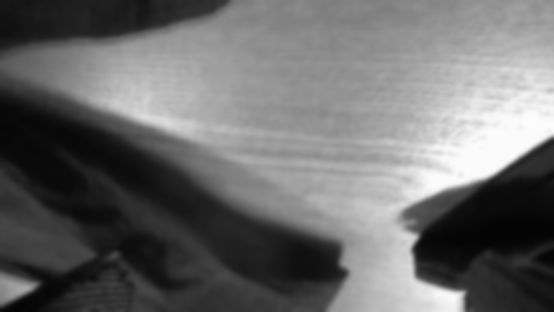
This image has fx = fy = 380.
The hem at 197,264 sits 15.8 cm from the gripper's fingertips.
